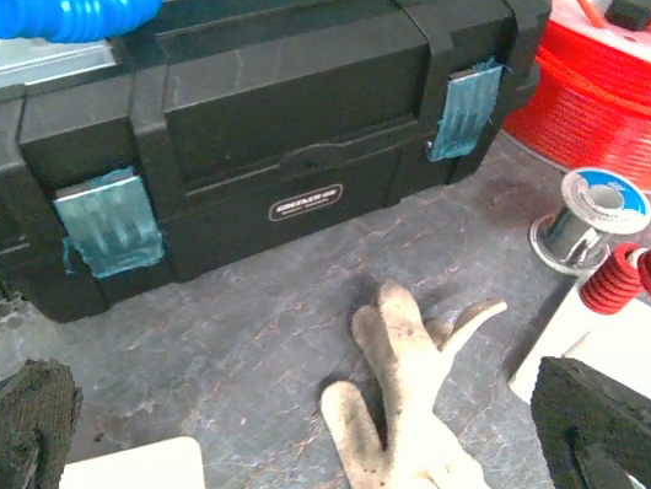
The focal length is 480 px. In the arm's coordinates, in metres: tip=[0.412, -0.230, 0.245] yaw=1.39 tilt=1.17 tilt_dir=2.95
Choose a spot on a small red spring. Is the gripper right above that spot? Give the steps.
Small red spring: at (612, 288)
Going straight down, the gripper lands: below the picture
Gap right in the picture: about 0.214 m
Gap up in the picture: about 0.157 m
Picture right, in the arm's axes = (cos(yaw), sin(yaw)) = (cos(1.39), sin(1.39)) = (0.180, 0.984)
Picture up, in the arm's axes = (-sin(yaw), cos(yaw)) = (-0.984, 0.180)
Move = gap right * picture right + gap up * picture up = 0.214 * (0.180, 0.984) + 0.157 * (-0.984, 0.180) = (-0.116, 0.239) m
New position = tip + move = (0.412, -0.230) + (-0.116, 0.239) = (0.296, 0.009) m
Length of the move = sqrt((-0.116)^2 + 0.239^2) = 0.266 m
Lined up (within 0.02 m)? 0.266 >= 0.02, so no
